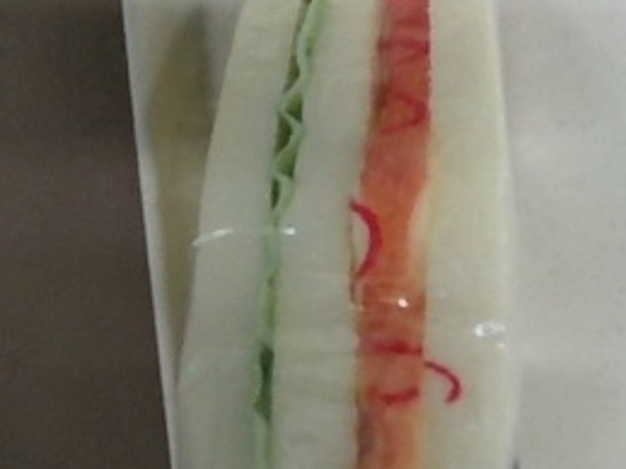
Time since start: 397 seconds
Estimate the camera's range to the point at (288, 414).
13 centimetres
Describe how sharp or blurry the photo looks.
The photo looks soft and a little blurry, with low detail.
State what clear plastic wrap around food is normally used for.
Keeping food fresh and clean
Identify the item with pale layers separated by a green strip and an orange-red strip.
It looks like a wrapped sandwich made with white bread.
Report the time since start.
397 seconds
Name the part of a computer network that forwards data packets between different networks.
A router
